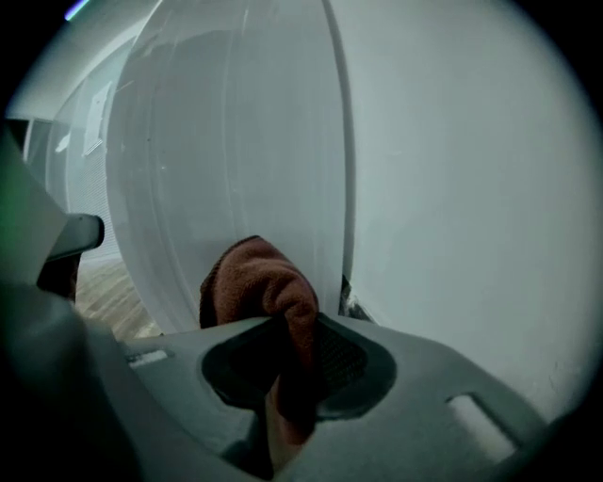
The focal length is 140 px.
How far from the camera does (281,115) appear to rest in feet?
0.359

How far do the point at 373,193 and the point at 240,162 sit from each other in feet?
0.431

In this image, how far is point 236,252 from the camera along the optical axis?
0.104 meters

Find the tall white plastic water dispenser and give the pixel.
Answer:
[227,161]

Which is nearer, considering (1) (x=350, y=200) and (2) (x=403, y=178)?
(2) (x=403, y=178)

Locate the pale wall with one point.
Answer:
(471, 189)

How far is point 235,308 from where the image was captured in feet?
0.301

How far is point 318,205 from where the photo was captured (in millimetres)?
150

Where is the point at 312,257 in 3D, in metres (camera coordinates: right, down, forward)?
(0.010, 0.018, 0.173)

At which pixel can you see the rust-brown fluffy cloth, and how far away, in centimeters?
(259, 283), 9.3 centimeters

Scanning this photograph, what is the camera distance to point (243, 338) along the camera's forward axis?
0.064 metres

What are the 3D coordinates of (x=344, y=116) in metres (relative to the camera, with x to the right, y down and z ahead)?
(0.041, -0.128, 0.113)

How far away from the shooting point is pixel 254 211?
14.2 centimetres

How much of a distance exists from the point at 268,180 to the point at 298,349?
151mm

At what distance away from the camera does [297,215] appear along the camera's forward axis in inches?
5.93

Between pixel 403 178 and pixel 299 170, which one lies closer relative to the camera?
pixel 403 178

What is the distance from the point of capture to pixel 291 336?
0.294 ft

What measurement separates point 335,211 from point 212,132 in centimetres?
15.3

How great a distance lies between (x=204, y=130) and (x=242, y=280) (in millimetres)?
147

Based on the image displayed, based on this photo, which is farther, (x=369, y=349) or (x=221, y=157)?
(x=221, y=157)
